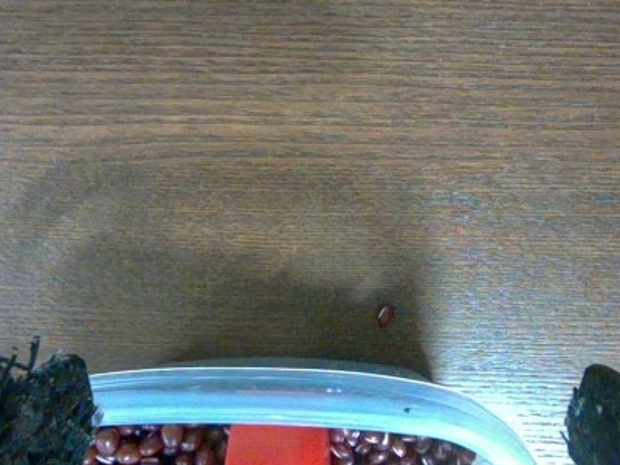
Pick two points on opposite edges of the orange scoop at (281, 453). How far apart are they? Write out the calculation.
Actual size ~ 3.1 cm
Opposite edges: (227, 453), (327, 453)
Size in the image = 327 - 227 = 100 px
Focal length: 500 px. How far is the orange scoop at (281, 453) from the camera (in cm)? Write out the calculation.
Depth = focal length * actual size / size in the image = 500 * 3.1 / 100 = 15.5 cm
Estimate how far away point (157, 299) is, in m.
0.203
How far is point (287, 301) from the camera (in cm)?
20.2
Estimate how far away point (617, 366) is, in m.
0.201
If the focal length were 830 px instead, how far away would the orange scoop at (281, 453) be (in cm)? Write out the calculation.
Depth = focal length * actual size / size in the image = 830 * 3.1 / 100 = 25.7 cm
